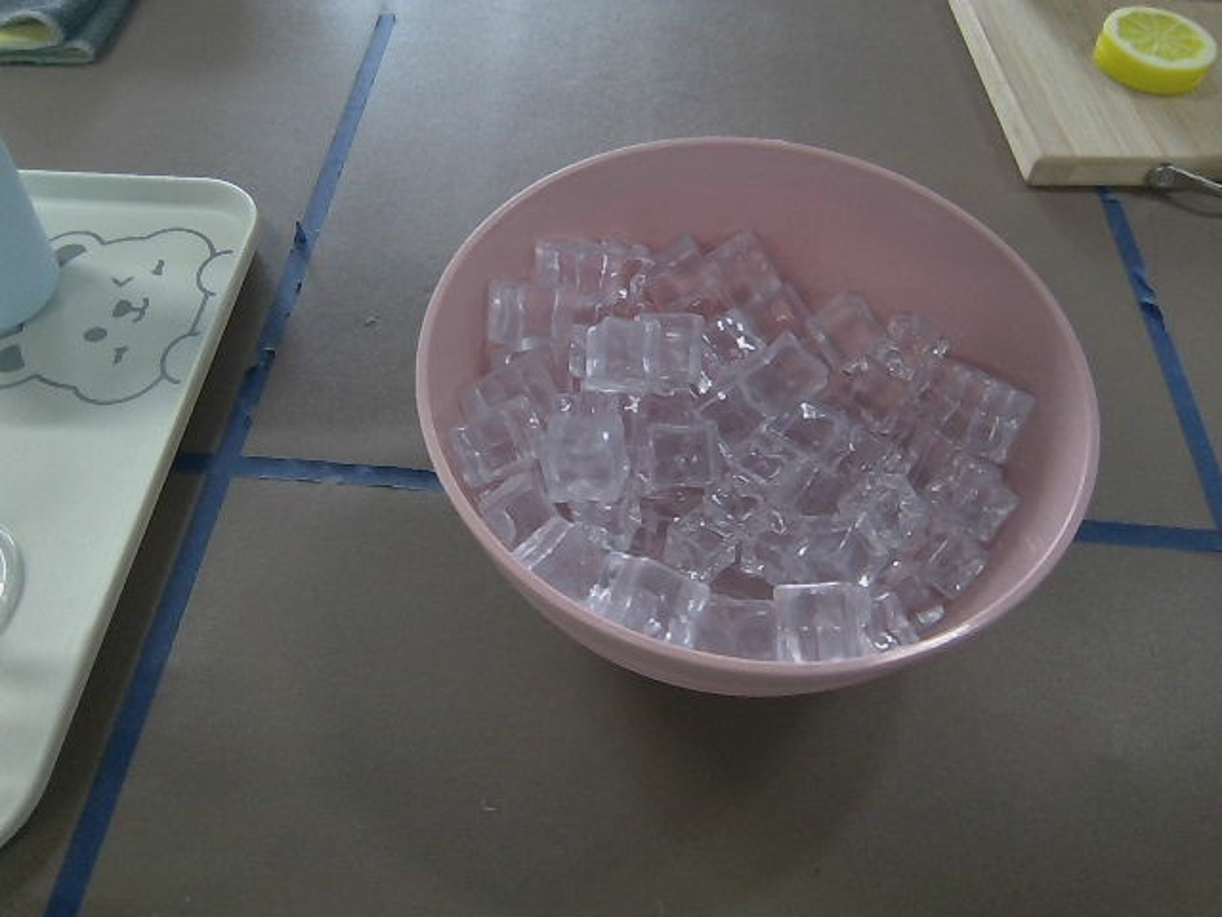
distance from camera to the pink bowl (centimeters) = 32.7
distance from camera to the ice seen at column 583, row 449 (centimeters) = 28.9
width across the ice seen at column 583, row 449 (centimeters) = 2.9
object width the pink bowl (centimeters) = 20.1
